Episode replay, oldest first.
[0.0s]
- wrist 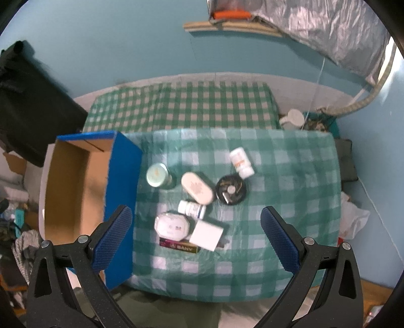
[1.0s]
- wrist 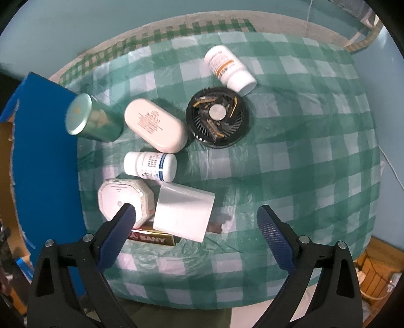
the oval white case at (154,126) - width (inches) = 1.4
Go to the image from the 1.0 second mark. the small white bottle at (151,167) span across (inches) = 1.0
